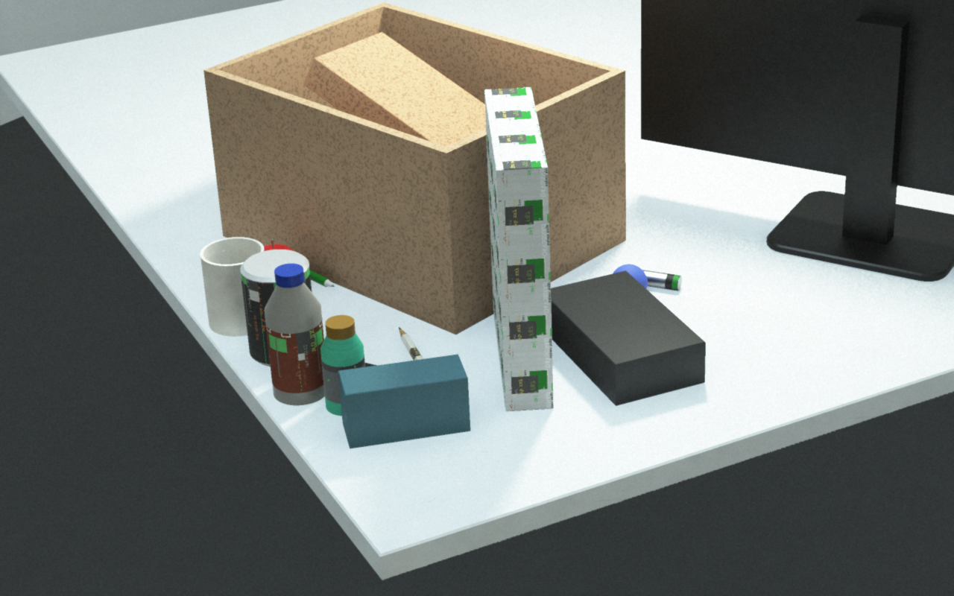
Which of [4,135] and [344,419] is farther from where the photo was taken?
[4,135]

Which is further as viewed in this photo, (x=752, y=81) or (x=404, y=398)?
(x=752, y=81)

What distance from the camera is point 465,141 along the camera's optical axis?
197.7 cm

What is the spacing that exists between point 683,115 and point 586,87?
0.221 m

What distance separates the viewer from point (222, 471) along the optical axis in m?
3.061

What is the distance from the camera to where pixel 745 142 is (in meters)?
2.249

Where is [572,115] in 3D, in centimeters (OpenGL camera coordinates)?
(10.8, 20.6, -209.2)

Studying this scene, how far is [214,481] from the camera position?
3036 millimetres

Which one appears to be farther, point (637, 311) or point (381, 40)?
point (381, 40)

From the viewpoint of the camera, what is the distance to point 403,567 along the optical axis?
5.625 feet

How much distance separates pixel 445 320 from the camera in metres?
2.058

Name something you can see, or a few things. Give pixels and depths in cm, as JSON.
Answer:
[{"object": "box", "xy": [396, 91], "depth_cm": 214.7}]

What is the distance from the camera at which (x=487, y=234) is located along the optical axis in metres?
2.043

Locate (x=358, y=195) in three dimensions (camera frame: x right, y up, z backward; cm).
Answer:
(-13.4, 11.5, -208.2)

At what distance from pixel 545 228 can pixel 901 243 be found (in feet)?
1.881

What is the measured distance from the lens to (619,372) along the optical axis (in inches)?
74.41

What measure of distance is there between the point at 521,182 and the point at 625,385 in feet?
0.844

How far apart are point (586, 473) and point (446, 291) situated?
1.074ft
